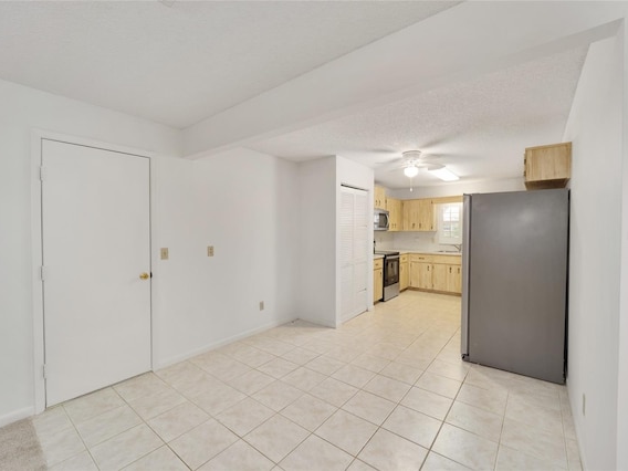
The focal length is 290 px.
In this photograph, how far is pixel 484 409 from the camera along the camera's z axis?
2.32 m

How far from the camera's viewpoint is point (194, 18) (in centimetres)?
149

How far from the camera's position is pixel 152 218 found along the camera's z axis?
294 centimetres

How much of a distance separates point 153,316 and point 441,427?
280 centimetres

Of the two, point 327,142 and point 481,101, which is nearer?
point 481,101

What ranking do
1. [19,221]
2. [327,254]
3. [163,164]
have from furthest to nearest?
1. [327,254]
2. [163,164]
3. [19,221]

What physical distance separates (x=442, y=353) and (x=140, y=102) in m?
4.05

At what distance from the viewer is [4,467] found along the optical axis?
175 centimetres

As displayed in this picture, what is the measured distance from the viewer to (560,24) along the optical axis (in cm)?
116

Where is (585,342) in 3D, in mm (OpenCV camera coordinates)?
(1665, 654, 1762)

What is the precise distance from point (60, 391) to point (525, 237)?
444cm

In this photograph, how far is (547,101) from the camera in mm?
2404

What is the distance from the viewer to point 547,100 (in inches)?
93.9

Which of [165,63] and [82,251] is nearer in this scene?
[165,63]

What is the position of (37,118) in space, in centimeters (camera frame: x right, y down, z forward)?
(-220, -93, 226)

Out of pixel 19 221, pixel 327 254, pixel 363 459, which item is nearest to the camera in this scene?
pixel 363 459

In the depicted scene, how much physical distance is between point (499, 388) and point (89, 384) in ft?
12.2

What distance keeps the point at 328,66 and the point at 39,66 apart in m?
1.98

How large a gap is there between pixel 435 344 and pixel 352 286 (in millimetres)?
1464

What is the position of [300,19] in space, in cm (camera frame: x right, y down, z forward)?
(-7, -113, 150)

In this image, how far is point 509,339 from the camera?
9.65 feet

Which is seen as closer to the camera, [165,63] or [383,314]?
[165,63]

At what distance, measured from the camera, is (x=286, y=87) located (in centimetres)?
214
